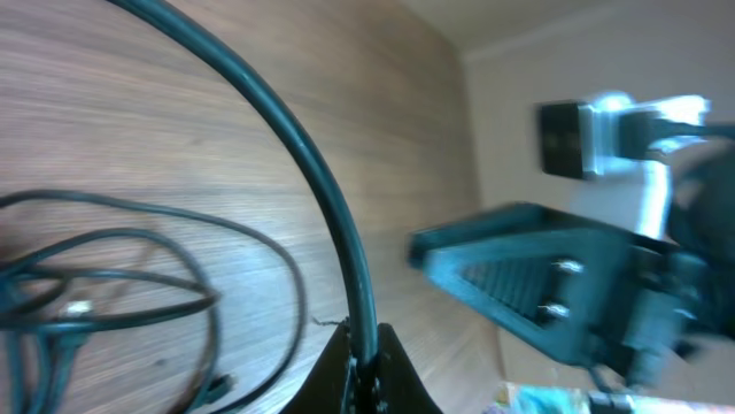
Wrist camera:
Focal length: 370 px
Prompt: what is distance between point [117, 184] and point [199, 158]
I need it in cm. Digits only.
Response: 6.7

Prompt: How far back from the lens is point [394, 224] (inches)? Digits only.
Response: 21.3

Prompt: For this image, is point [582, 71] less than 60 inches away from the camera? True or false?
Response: True

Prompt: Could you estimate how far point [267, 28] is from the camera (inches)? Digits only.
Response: 15.1

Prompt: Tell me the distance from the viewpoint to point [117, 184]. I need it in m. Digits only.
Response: 0.253

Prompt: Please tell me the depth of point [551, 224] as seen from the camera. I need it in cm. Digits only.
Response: 17.5

